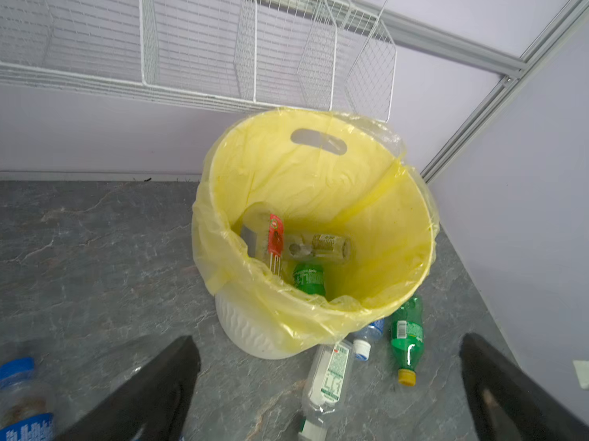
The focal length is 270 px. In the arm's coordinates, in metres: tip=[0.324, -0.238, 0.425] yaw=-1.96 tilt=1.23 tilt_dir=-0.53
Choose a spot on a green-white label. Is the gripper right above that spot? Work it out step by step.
Green-white label: at (338, 361)
Spot straight below the gripper: (217, 435)
Offset right in the image ~ 0.160 m
Offset up in the image ~ 0.083 m
Image right, in the arm's axes = (cos(yaw), sin(yaw)) = (cos(-1.96), sin(-1.96)) = (-0.379, -0.925)
Image up, in the arm's axes = (-sin(yaw), cos(yaw)) = (0.925, -0.379)
Move = offset right * image right + offset up * image up = 0.160 * (-0.379, -0.925) + 0.083 * (0.925, -0.379) = (0.016, -0.179) m
Goal = tip + move = (0.324, -0.238) + (0.016, -0.179) = (0.340, -0.417) m
Distance to move = sqrt(0.016**2 + (-0.179)**2) = 0.180 m
Lined up (within 0.02 m)? 0.180 >= 0.02, so no
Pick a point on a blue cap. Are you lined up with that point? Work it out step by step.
Blue cap: at (14, 371)
Spot straight below the gripper: (217, 435)
Offset right in the image ~ -0.246 m
Offset up in the image ~ 0.052 m
Image right, in the arm's axes = (cos(yaw), sin(yaw)) = (cos(-1.96), sin(-1.96)) = (-0.379, -0.925)
Image up, in the arm's axes = (-sin(yaw), cos(yaw)) = (0.925, -0.379)
Move = offset right * image right + offset up * image up = -0.246 * (-0.379, -0.925) + 0.052 * (0.925, -0.379) = (0.141, 0.208) m
Goal = tip + move = (0.324, -0.238) + (0.141, 0.208) = (0.465, -0.030) m
Distance to move = sqrt(0.141**2 + 0.208**2) = 0.251 m
Lined up (within 0.02 m)? 0.251 >= 0.02, so no
